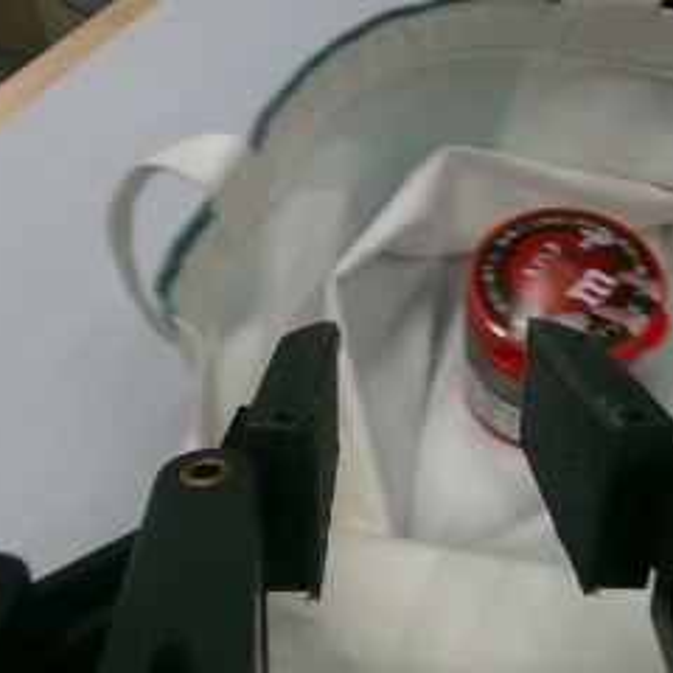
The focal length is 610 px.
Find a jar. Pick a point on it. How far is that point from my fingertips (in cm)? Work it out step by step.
Where the fingertips would meet: pixel (422, 377), depth ≈ 11.4 cm
Jar: pixel (567, 301), depth ≈ 19.2 cm
Forward = object depth - fingertip depth = 19.2 - 11.4 = 7.8 cm
Right of the fingertips ≈ 5.3 cm
Down from the fingertips ≈ -1.9 cm
Distance = √(forward² + right² + down²) = √(7.8² + 5.3² + (-1.9)²) = 9.6 cm
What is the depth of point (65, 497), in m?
0.256
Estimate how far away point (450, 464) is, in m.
0.242
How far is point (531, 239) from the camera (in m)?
0.208
